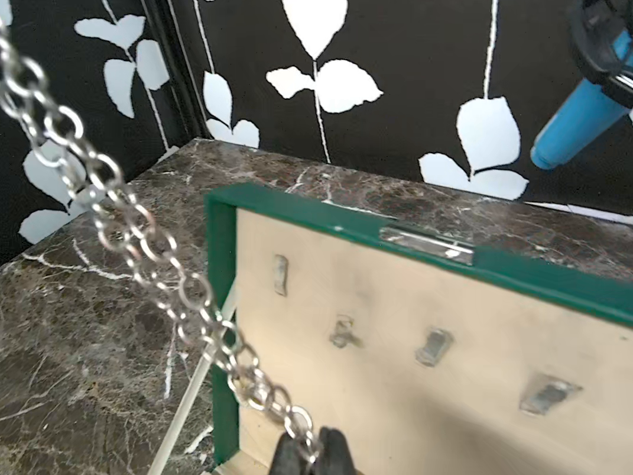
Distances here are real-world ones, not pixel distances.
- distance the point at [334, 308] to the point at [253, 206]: 5.7 centimetres
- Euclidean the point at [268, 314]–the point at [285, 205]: 6.3 centimetres
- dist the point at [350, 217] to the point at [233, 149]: 55.7 centimetres
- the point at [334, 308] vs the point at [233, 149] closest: the point at [334, 308]
